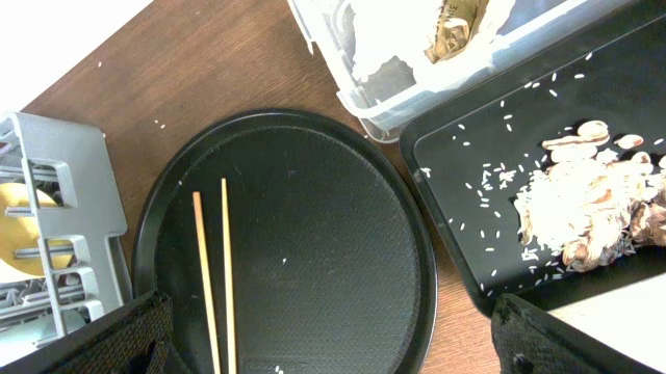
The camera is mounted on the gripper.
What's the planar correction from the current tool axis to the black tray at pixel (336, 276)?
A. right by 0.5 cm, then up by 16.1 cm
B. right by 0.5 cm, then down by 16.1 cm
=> B
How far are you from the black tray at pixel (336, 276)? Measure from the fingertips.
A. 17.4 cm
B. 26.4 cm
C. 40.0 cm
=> B
